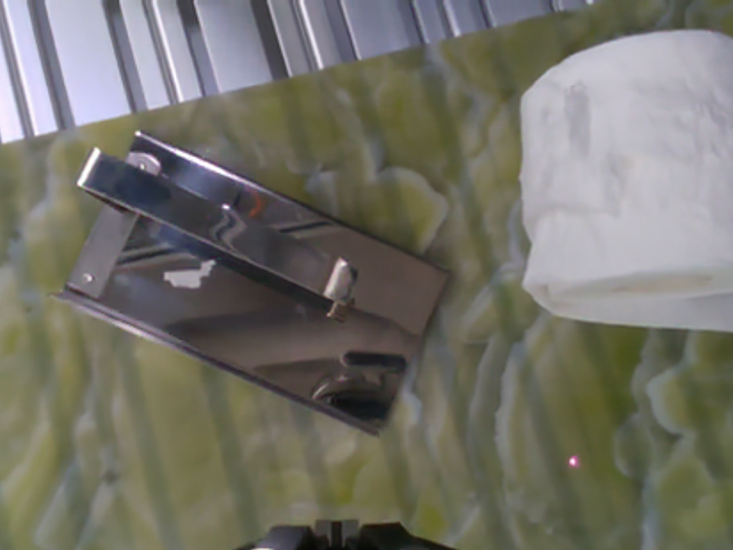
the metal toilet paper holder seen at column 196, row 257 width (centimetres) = 10
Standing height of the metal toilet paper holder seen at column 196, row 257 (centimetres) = 9
